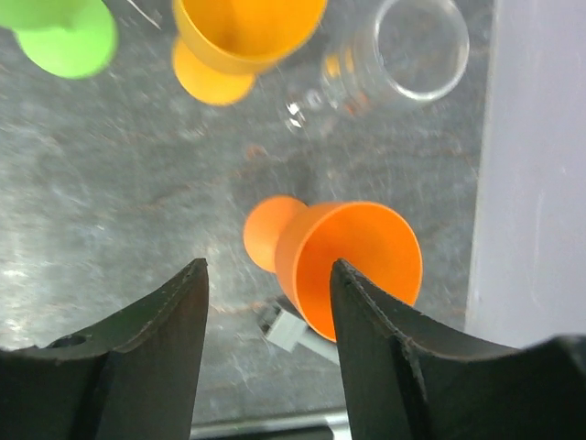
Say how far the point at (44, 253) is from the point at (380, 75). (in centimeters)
roughly 30.1 cm
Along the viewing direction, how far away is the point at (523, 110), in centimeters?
roughly 45.1 cm
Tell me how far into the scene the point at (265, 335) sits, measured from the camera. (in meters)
roughly 0.394 m
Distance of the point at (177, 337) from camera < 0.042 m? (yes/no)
no
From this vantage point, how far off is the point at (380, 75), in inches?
roughly 8.2 in
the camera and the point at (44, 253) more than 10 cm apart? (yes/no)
yes
